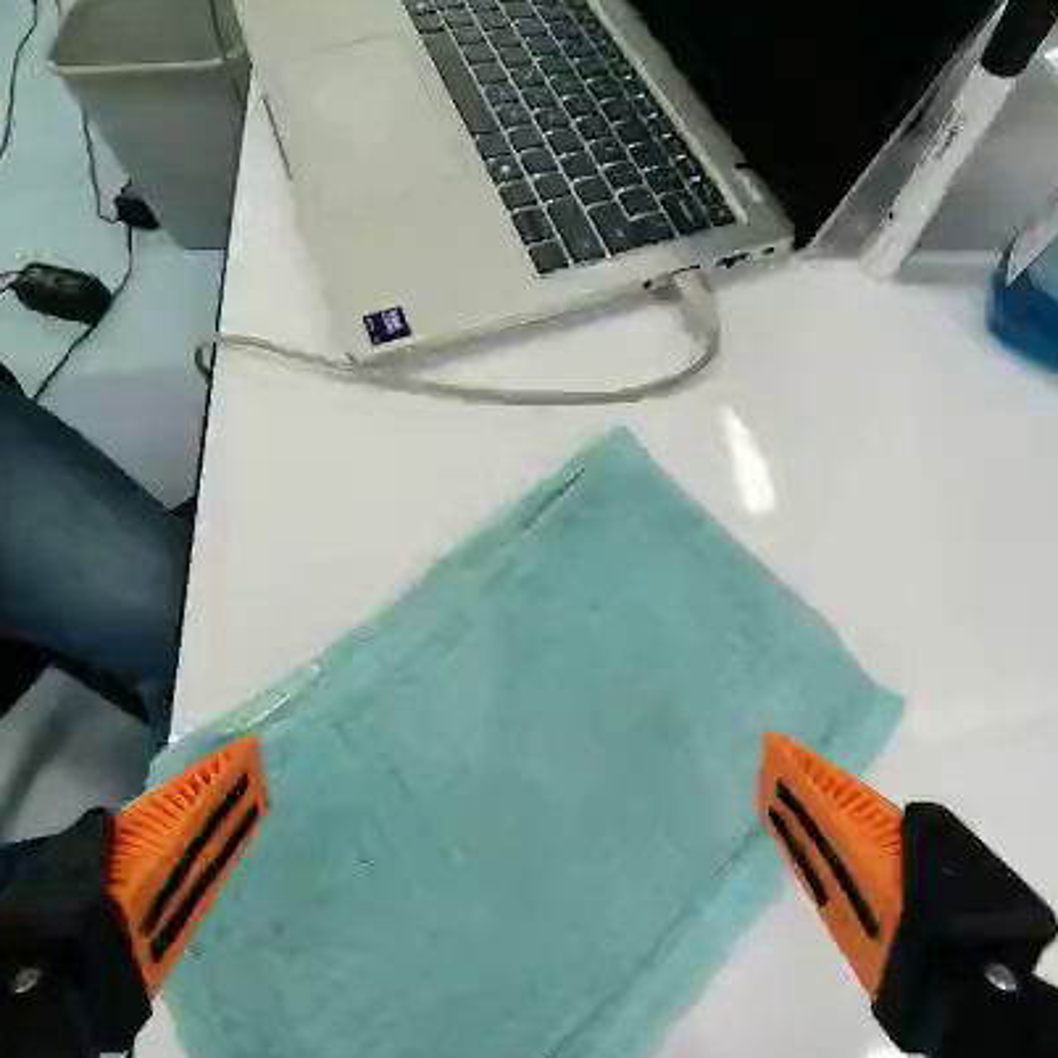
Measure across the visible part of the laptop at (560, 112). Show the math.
Real size ~ 30.4 cm
Edge pixels: (287, 172), (984, 20)
Size in the image = sqrt((984 - 287)**2 + (172 - 20)**2) = 713 px
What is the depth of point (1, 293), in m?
1.349
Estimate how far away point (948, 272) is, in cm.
31.1
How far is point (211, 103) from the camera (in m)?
1.074
